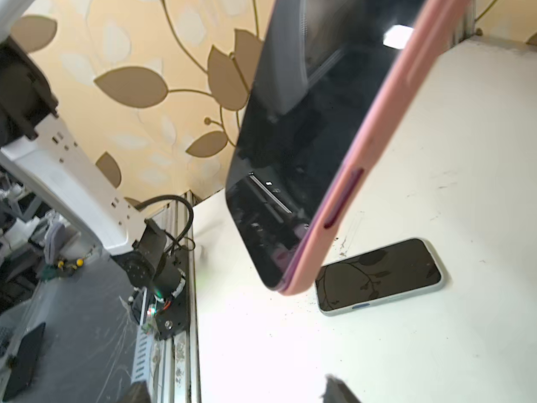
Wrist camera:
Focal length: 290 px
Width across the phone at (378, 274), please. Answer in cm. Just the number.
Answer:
6.7
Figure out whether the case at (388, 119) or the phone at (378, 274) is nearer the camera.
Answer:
case
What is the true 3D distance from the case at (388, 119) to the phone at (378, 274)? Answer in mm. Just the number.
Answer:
334
